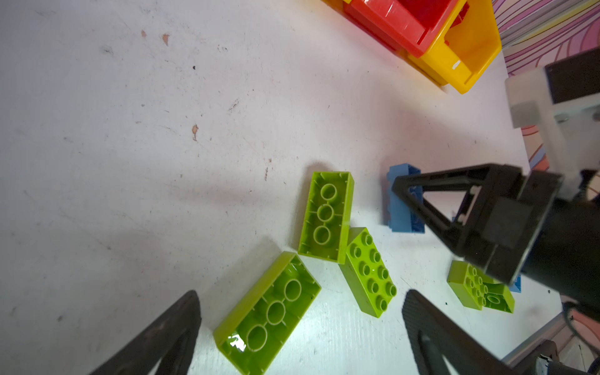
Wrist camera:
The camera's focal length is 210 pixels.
spatial distance the blue brick located at (402, 224) to point (112, 90) = 9.6 in
point (488, 134) or the blue brick located at (402, 224) farther away = Point (488, 134)
closer one (point (498, 342), point (114, 86)) = Point (114, 86)
point (112, 90) camera distance = 4.9 in
foreground pick, point (127, 224) vs point (474, 61) = Point (127, 224)
